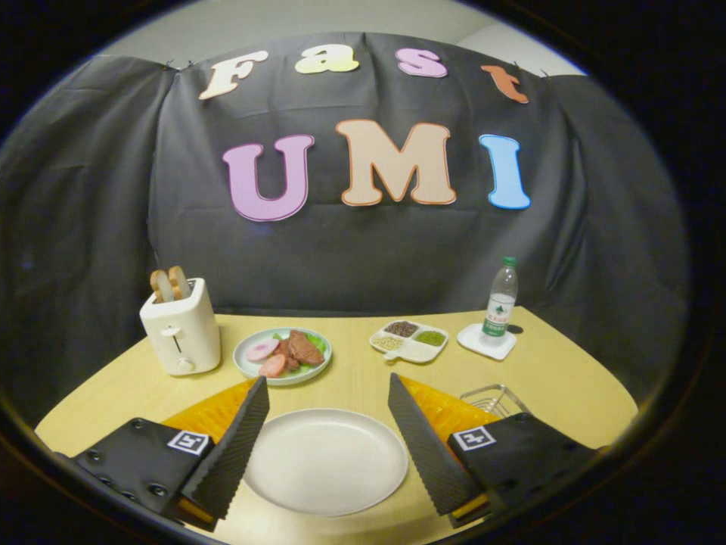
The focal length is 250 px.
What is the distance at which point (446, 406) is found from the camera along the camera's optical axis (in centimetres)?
9.7

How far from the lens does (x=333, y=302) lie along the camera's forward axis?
73.9 centimetres

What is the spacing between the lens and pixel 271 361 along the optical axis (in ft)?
1.302

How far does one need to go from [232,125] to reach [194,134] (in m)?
0.144

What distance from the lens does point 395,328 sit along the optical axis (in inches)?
23.50

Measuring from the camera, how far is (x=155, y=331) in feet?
0.943

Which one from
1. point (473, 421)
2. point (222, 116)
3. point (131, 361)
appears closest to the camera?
point (473, 421)

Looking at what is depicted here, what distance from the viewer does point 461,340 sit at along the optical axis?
544 millimetres

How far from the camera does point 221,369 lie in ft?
1.258

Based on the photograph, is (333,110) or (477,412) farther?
(333,110)

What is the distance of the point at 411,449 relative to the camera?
86mm

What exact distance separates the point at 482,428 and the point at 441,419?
0.023 meters

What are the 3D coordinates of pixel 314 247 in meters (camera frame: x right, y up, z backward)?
(-0.136, 0.083, -0.687)

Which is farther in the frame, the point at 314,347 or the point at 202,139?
the point at 202,139

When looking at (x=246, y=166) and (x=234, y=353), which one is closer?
(x=234, y=353)

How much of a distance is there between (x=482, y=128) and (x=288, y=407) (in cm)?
99.3

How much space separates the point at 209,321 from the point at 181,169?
23.52 inches

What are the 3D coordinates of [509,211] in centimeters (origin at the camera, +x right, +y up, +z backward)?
(49.8, 23.6, -70.8)

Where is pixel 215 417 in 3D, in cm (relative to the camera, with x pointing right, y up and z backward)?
(-6.2, -7.3, -7.6)

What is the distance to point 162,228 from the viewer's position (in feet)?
2.031

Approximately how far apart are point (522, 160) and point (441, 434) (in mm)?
960

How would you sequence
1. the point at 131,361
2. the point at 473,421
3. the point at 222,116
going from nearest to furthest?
the point at 473,421, the point at 131,361, the point at 222,116

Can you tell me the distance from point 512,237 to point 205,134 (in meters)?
1.080
